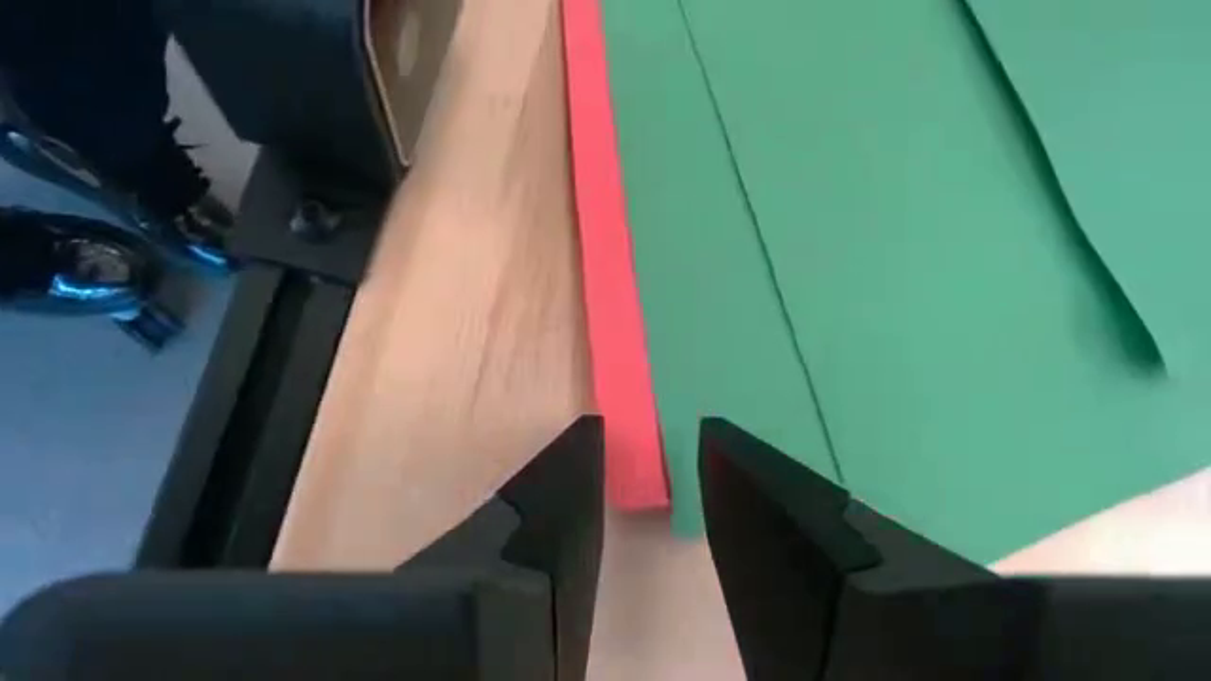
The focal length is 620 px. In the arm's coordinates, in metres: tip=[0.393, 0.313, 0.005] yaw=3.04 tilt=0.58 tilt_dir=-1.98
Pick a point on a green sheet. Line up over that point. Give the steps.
Green sheet: at (721, 343)
Where the gripper would land: (649, 448)
Offset right in the picture ≈ 0.017 m
Offset up in the picture ≈ 0.022 m
Picture right, in the arm's axes = (cos(yaw), sin(yaw)) = (cos(3.04), sin(3.04)) = (-0.995, 0.101)
Picture up, in the arm's axes = (-sin(yaw), cos(yaw)) = (-0.101, -0.995)
Move = offset right × picture right + offset up × picture up = 0.017 × (-0.995, 0.101) + 0.022 × (-0.101, -0.995) = (-0.019, -0.020) m
Goal = tip + move = (0.393, 0.313) + (-0.019, -0.020) = (0.374, 0.293) m
Distance to move = √((-0.019)² + (-0.020)²) = 0.028 m
Lined up before the move (within 0.02 m)? 0.028 ≥ 0.02, so no
